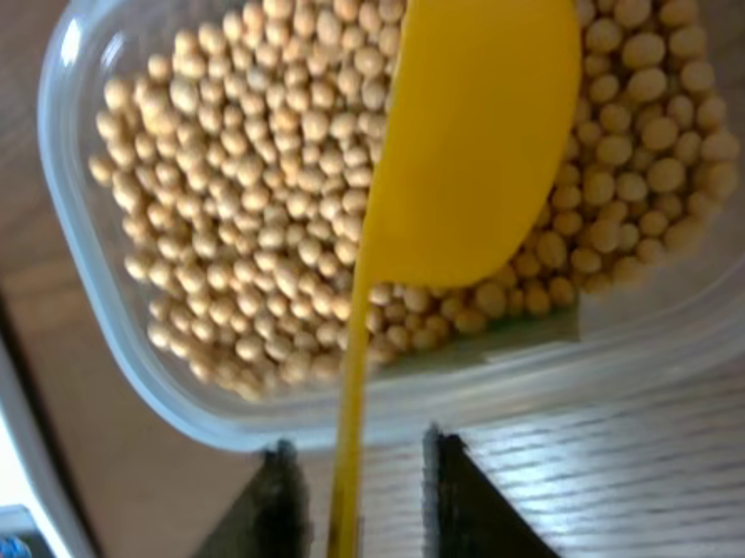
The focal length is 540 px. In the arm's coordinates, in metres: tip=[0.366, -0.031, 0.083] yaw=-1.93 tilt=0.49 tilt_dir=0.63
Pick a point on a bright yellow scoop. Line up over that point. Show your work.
Bright yellow scoop: pixel (488, 74)
Where the gripper would land: (395, 439)
Error right in the image ≈ 0.016 m
Error up in the image ≈ 0.075 m
Image right, in the arm's axes = (cos(yaw), sin(yaw)) = (cos(-1.93), sin(-1.93)) = (-0.352, -0.936)
Image up, in the arm's axes = (-sin(yaw), cos(yaw)) = (0.936, -0.352)
Move = error right * image right + error up * image up = 0.016 * (-0.352, -0.936) + 0.075 * (0.936, -0.352) = (0.065, -0.041) m
Goal = tip + move = (0.366, -0.031) + (0.065, -0.041) = (0.431, -0.072) m
Length of the move = sqrt(0.065^2 + (-0.041)^2) = 0.077 m
Already lined up (within 0.02 m)? 0.077 >= 0.02, so no
